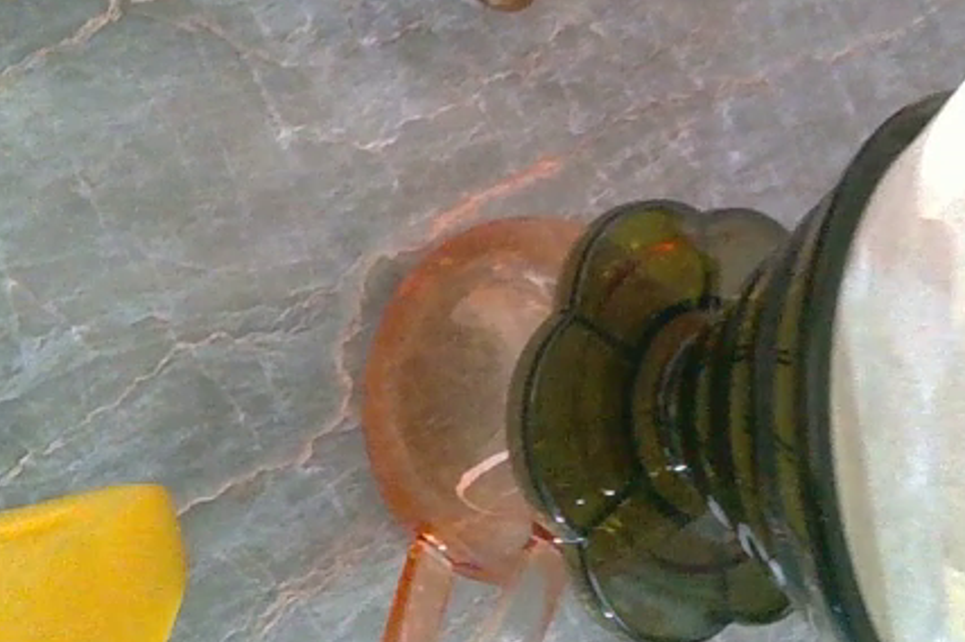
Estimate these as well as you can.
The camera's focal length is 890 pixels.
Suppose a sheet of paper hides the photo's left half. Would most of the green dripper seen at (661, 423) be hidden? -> No.
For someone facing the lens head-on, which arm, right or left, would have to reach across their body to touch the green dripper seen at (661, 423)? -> Right.
